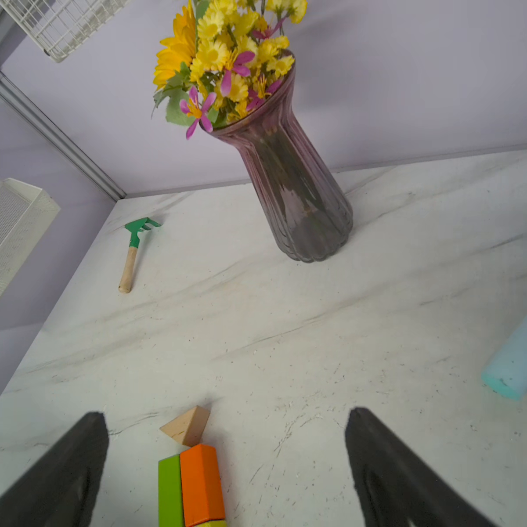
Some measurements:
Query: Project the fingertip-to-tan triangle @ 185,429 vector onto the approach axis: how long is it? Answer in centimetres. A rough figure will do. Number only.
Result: 15
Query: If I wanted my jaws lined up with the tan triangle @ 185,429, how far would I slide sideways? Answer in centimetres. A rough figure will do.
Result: left by 4
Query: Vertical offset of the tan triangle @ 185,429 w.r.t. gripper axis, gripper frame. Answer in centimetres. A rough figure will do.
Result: down by 22
